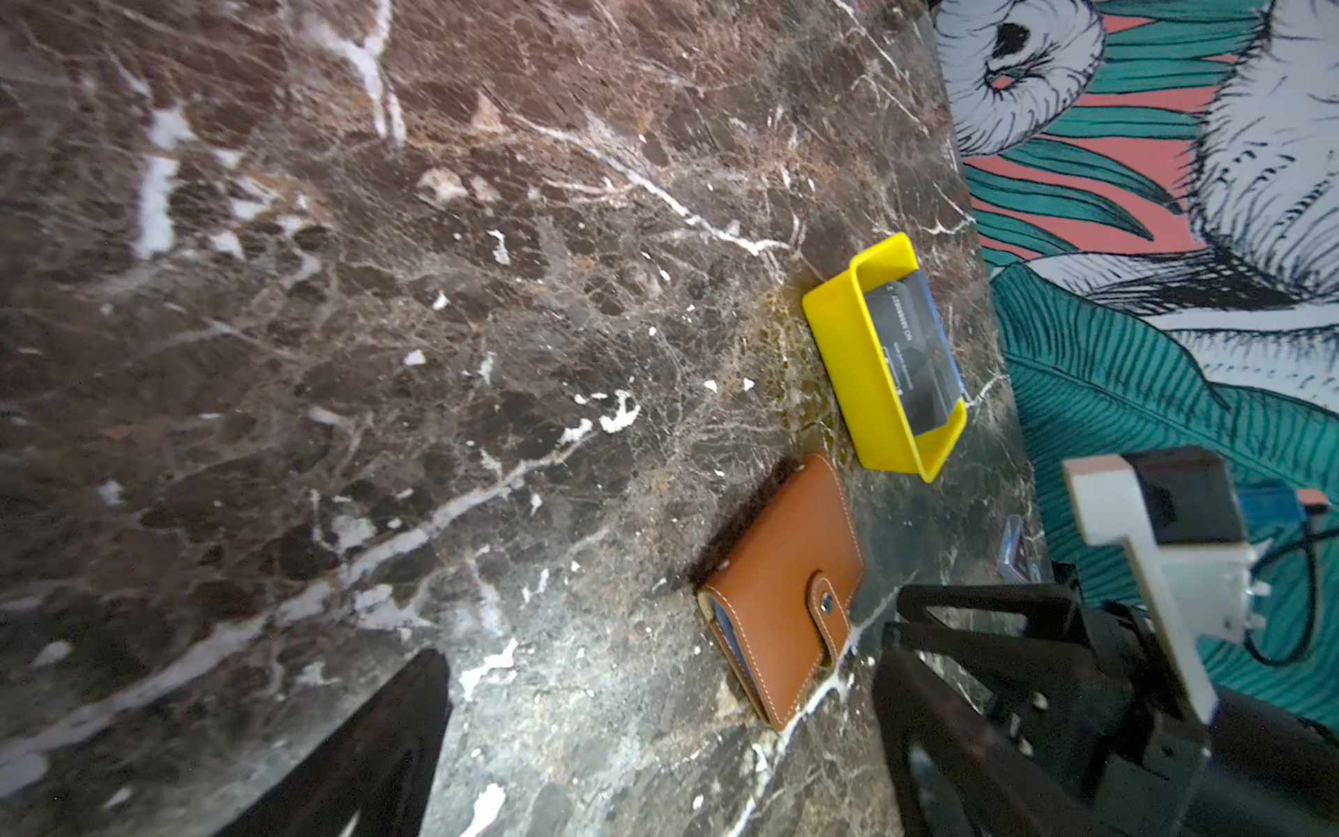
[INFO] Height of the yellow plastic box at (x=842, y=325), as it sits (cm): 3.9
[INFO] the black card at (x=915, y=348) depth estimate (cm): 28.7
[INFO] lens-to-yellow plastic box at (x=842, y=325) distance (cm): 27.5
